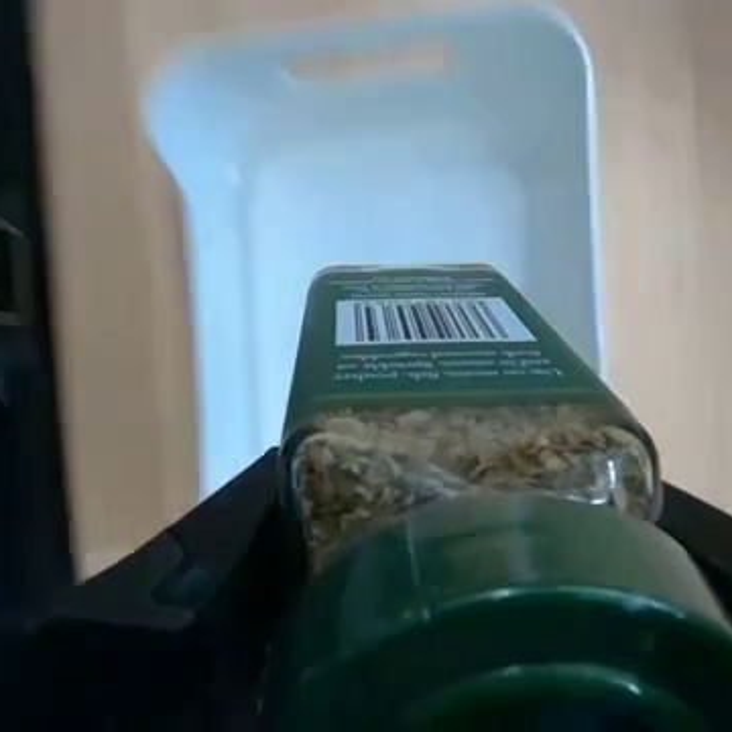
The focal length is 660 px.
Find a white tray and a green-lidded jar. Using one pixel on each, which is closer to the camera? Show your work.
White tray: pixel (371, 143), depth: about 27.4 cm
Green-lidded jar: pixel (507, 611), depth: about 5.5 cm
Compare the depths: 5.5 < 27.4
Answer: green-lidded jar
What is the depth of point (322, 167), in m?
0.279
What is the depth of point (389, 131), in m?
0.273
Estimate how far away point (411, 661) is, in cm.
5.5
